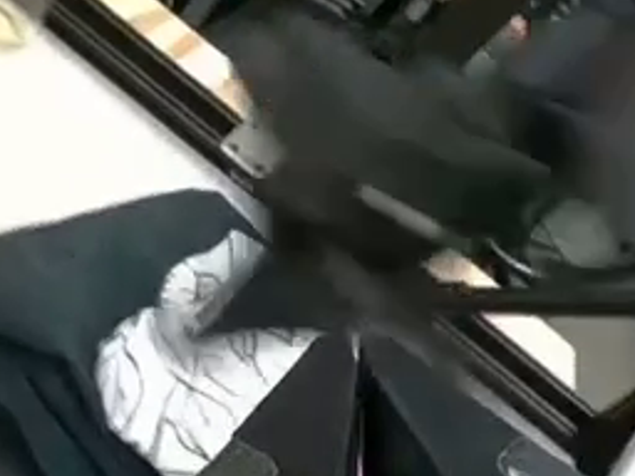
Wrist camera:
(1) The spot at pixel (155,122) nearer to the lens than the spot at pixel (417,442)? Reply YES or NO.
Solution: NO
(2) Q: distance between the spot at pixel (33,117) and the spot at pixel (155,122)?
Solution: Measured in 3D, the distance from the spot at pixel (33,117) to the spot at pixel (155,122) is 128 millimetres.
(3) From the camera, how far is the spot at pixel (33,117)?
Solution: In this image, the depth of the spot at pixel (33,117) is roughly 632 millimetres.
(4) How far is the spot at pixel (417,442) away from the spot at pixel (360,308)?
Solution: The spot at pixel (417,442) and the spot at pixel (360,308) are 215 millimetres apart.
(5) Find the depth of the spot at pixel (360,308).
Solution: The spot at pixel (360,308) appears at a camera distance of 290 millimetres.
(6) How much distance separates the camera from the spot at pixel (611,412)?
Solution: The spot at pixel (611,412) is at a depth of 769 millimetres.
(7) What is the true 3D distance from the spot at pixel (130,13) to the spot at pixel (611,412)?
Solution: distance from the spot at pixel (130,13) to the spot at pixel (611,412) is roughly 618 millimetres
